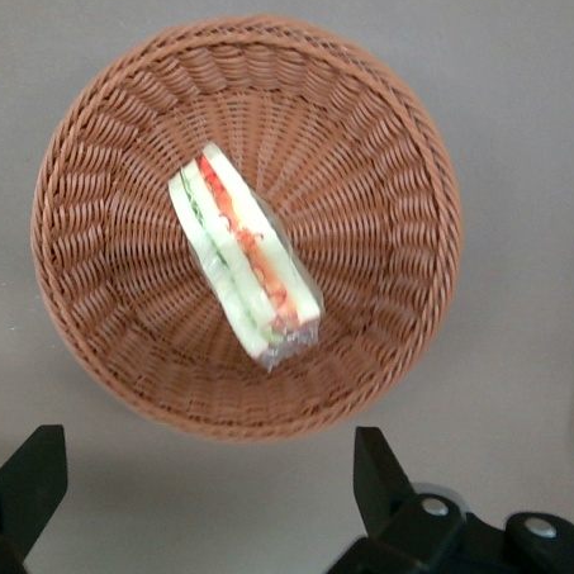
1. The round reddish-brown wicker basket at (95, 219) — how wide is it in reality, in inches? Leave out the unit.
11.3
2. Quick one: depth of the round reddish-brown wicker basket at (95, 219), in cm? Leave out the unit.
36.9
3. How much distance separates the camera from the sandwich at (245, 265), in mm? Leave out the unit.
287
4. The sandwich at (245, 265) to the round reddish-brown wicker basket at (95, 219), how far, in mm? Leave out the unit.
145
